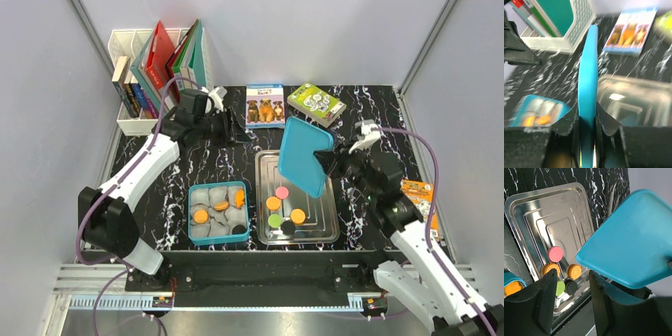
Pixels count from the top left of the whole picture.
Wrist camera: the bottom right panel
Okay so which is closer to the fingers, the lid at pixel <631, 252> or the cookies at pixel <555, 254>? Reply in plain English.
=> The nearer one: the lid.
How far does the hand have to reach forward to get level with the tray at pixel <533, 210>? Roughly is fine. Reply in plain English.
=> 8 inches.
left or right of the gripper, the tray at pixel <533, 210>? Reply in plain English.
=> For the tray at pixel <533, 210>, it's left.
